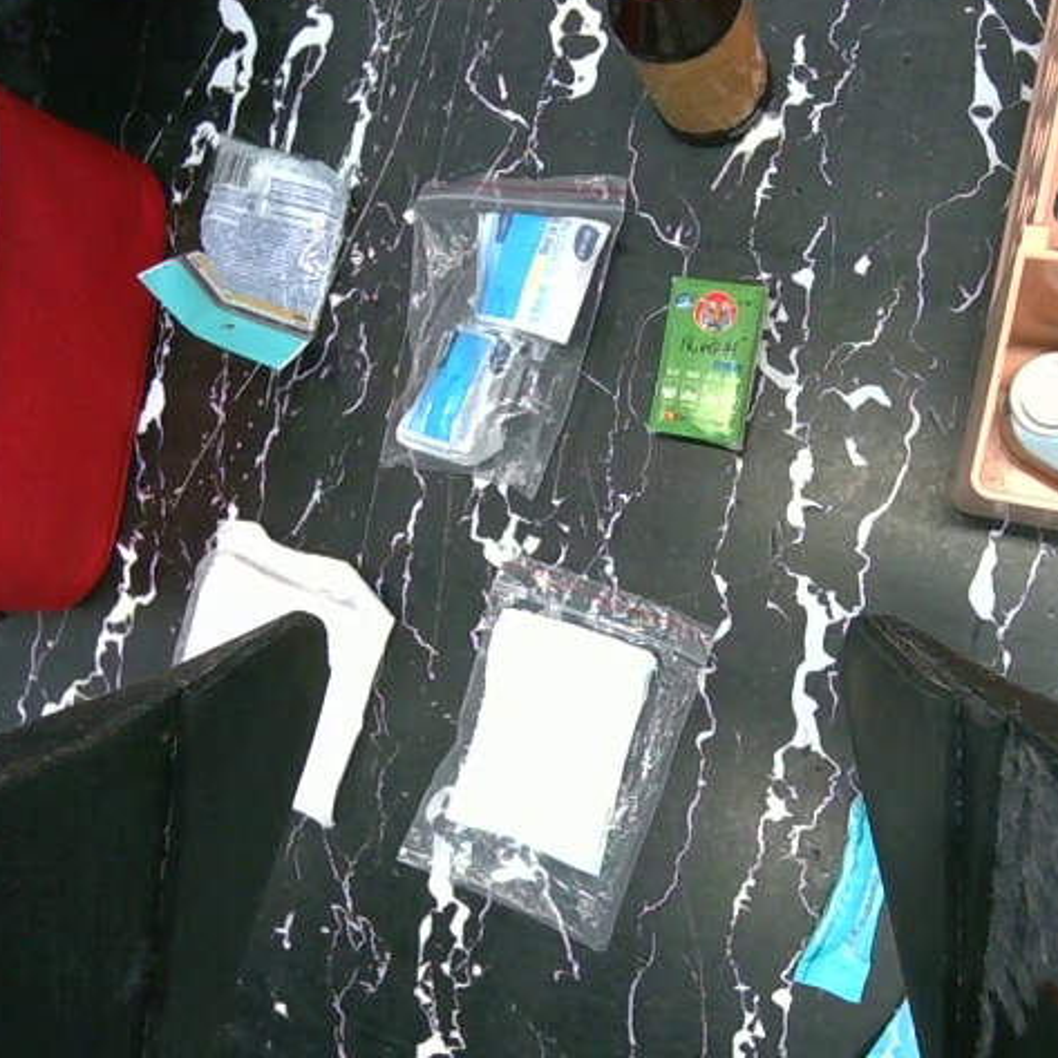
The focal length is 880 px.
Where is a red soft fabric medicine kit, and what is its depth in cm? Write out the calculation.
Position in the image: (39, 224)
Edges: (39, 110), (39, 609)
Span in pixels = 609 - 110 = 499 px
Actual span ≈ 21.1 cm
Depth = focal length × actual span / span in pixels = 880 × 21.1 / 499 = 37.2 cm
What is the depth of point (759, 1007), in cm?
32.1
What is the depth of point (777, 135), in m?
0.328
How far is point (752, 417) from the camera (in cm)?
32.8
